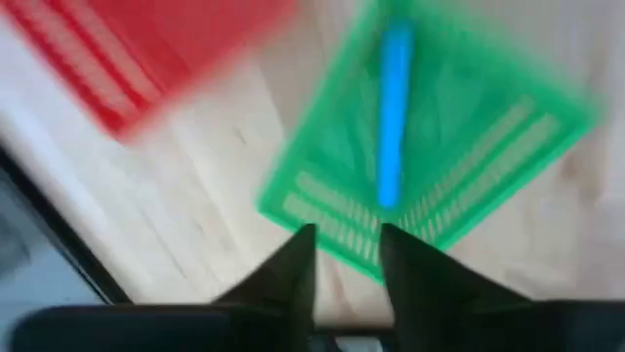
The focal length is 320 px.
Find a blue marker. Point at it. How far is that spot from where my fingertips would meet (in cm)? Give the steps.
Where the fingertips would meet: pixel (344, 234), depth ≈ 11.0 cm
Blue marker: pixel (394, 117), depth ≈ 19.3 cm
Forward = object depth − fingertip depth = 19.3 − 11.0 = 8.3 cm
Right of the fingertips ≈ 3.8 cm
Down from the fingertips ≈ -5.6 cm
Distance = √(forward² + right² + down²) = √(8.3² + 3.8² + (-5.6)²) = 10.7 cm
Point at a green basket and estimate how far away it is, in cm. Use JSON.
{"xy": [479, 148], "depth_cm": 20.0}
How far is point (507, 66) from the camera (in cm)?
18.2
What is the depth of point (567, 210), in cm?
22.7
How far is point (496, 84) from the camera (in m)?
0.189
